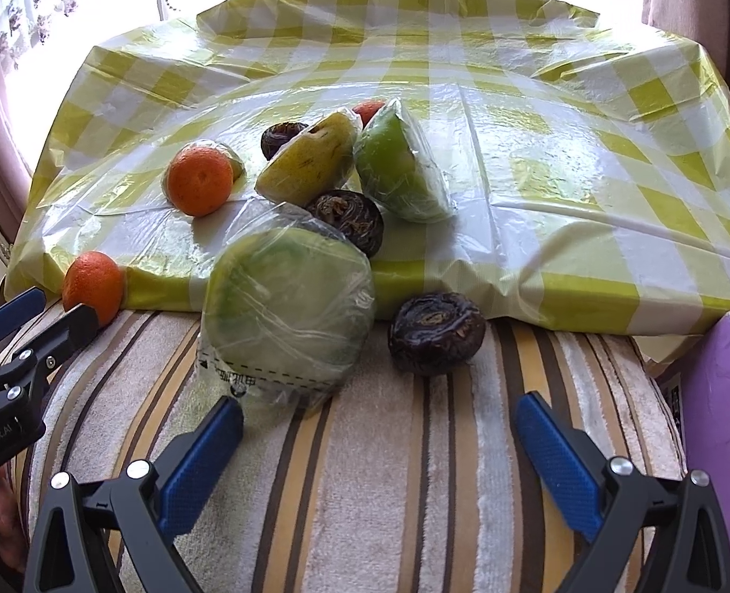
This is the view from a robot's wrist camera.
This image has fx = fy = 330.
For the surface at (x=290, y=197) and the surface at (x=262, y=529), which is farther from the camera? the surface at (x=290, y=197)
For the surface at (x=569, y=201) and the surface at (x=431, y=347), which is farther from the camera? the surface at (x=569, y=201)
For the surface at (x=577, y=111) and the surface at (x=385, y=490), which is farther from the camera? the surface at (x=577, y=111)
What distance is there between the surface at (x=262, y=529) and the surface at (x=431, y=347) in mm? No need to be exact. Spell it out. eighty-one millimetres
Estimate the distance that separates the surface at (x=385, y=490) and the surface at (x=290, y=197). Measure in mm. No need to be exact. Spell it out. one hundred twenty-eight millimetres
How far into the scene is the surface at (x=219, y=136), counting from the camera in mm? No need to be exact. Spell it out. two hundred sixty-seven millimetres
The surface at (x=569, y=201) and the surface at (x=577, y=111): distance in mm? No need to be exact. Spell it out. two hundred twenty-five millimetres
